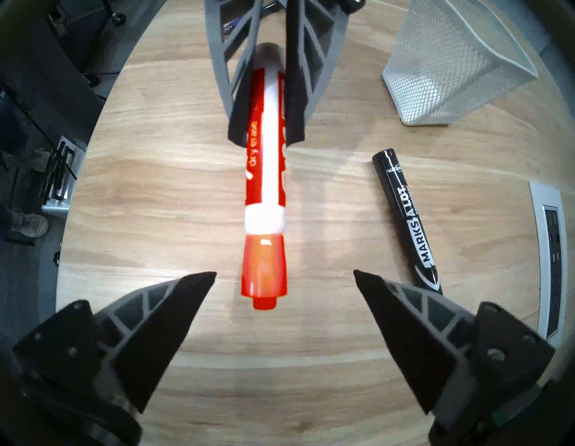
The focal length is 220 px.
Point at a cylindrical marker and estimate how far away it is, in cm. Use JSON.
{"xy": [264, 276], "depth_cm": 7.9}
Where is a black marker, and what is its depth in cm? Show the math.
Location: (386, 163)
Opposite edges: (400, 226), (420, 219)
Size in the image = √((420 - 400)² + (226 - 219)²) = 21 px
Real size ≈ 1.7 cm
Distance from the camera = focal length · real size / size in the image = 220 · 1.7 / 21 = 17.8 cm
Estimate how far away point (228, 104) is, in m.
0.086
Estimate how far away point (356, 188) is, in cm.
18.1
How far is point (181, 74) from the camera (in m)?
0.189
